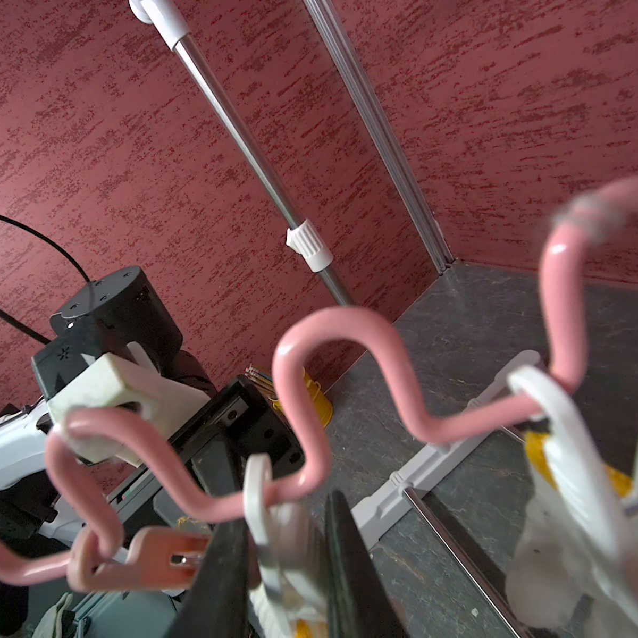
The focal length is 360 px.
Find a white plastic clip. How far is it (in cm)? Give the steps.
Position in the image: (307, 244)
Opposite edges: (296, 228), (322, 269)
Apparent span = √((322 - 296)² + (269 - 228)²) = 49 px
Physical span ≈ 5.0 cm
Depth = focal length × physical span / apparent span = 360 × 5.0 / 49 = 36.7 cm
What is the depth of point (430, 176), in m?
0.798
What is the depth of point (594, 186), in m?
0.533
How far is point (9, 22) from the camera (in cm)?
56.0
